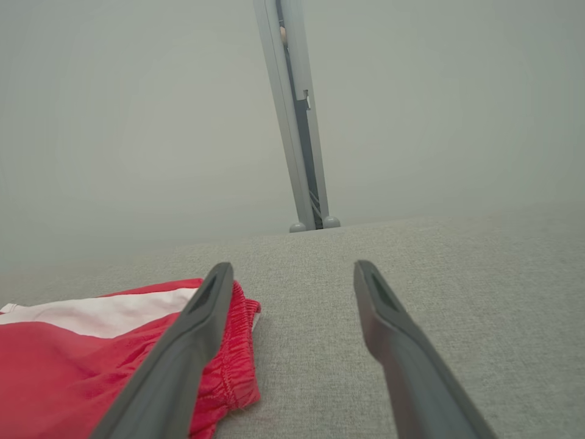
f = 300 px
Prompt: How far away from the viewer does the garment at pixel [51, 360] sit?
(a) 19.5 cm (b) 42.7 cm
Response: a

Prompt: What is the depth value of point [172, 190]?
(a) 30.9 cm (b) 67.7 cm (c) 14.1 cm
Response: b

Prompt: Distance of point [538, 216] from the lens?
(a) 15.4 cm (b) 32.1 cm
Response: b

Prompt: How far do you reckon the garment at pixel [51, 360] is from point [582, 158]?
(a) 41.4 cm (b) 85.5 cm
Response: b

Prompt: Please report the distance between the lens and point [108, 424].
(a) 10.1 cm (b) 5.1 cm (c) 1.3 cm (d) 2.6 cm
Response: b

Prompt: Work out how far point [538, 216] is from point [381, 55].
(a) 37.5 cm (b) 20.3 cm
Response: a

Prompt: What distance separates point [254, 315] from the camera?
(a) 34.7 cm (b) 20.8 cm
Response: b

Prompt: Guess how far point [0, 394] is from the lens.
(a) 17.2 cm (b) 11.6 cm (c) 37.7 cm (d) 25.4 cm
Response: a

